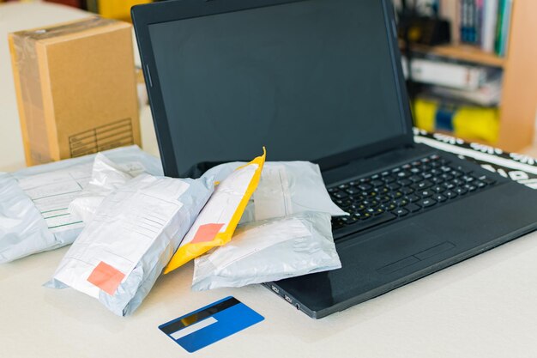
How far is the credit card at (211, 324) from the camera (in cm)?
122.8
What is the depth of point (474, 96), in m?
3.273
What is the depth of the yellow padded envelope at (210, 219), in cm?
127.0
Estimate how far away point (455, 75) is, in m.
3.301
